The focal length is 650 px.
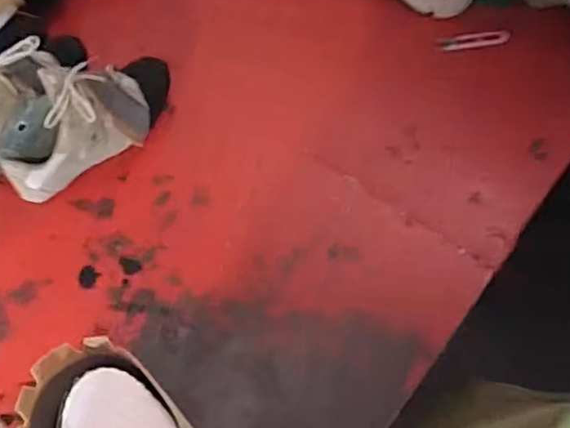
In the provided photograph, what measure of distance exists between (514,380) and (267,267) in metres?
1.314

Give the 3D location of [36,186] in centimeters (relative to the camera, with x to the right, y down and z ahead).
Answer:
(-32.2, -3.6, 81.7)

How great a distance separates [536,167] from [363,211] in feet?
0.783

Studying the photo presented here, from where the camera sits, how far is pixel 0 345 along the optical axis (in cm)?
78.3

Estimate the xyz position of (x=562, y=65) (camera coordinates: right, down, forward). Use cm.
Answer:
(38.8, -20.8, 94.6)

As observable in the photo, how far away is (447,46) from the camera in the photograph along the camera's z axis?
102.1 cm

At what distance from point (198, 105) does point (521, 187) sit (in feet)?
1.520

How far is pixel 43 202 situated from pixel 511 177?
0.632 metres

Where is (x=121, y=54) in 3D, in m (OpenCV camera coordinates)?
(-0.251, -0.245, 0.977)

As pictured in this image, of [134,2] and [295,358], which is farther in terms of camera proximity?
[134,2]

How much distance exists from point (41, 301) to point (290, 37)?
55.0 cm

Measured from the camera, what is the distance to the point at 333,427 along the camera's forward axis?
77.1 cm

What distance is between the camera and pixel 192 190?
878 millimetres

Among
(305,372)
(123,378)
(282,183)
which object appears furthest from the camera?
(282,183)

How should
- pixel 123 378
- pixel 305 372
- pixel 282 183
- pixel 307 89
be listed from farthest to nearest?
pixel 307 89 → pixel 282 183 → pixel 305 372 → pixel 123 378

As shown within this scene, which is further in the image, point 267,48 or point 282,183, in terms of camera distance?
point 267,48

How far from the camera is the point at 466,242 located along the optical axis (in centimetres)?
85.4

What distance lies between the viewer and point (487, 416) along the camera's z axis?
3.079ft

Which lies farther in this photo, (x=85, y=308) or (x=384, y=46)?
(x=384, y=46)

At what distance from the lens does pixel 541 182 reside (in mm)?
892

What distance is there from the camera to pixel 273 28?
3.365 ft

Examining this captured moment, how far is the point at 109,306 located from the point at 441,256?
424mm

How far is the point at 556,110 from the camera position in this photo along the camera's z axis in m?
0.926
